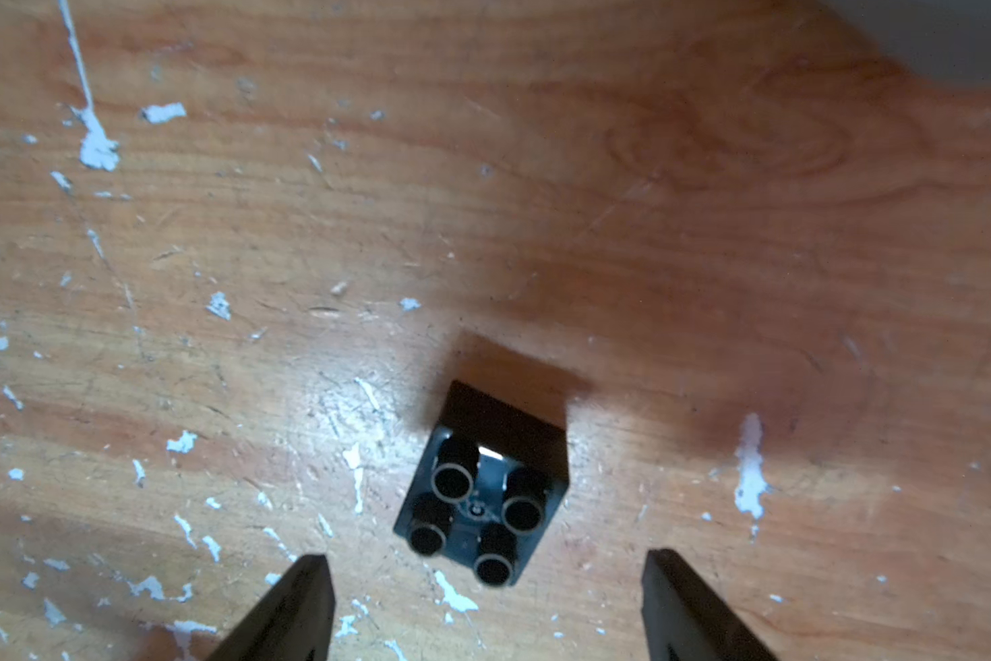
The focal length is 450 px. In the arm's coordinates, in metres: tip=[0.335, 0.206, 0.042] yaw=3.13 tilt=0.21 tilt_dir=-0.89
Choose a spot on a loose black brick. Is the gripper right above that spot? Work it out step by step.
Loose black brick: at (483, 502)
Spot straight below the gripper: (494, 547)
Error right in the picture ~ -0.002 m
Error up in the picture ~ 0.009 m
Picture right, in the arm's axes = (cos(yaw), sin(yaw)) = (cos(3.13), sin(3.13)) = (-1.000, 0.012)
Picture up, in the arm's axes = (-sin(yaw), cos(yaw)) = (-0.012, -1.000)
Move = error right * picture right + error up * picture up = -0.002 * (-1.000, 0.012) + 0.009 * (-0.012, -1.000) = (0.002, -0.009) m
Goal = tip + move = (0.335, 0.206) + (0.002, -0.009) = (0.337, 0.197) m
Length of the move = sqrt(0.002**2 + (-0.009)**2) = 0.009 m
Lined up (within 0.02 m)? 0.009 < 0.02, so yes
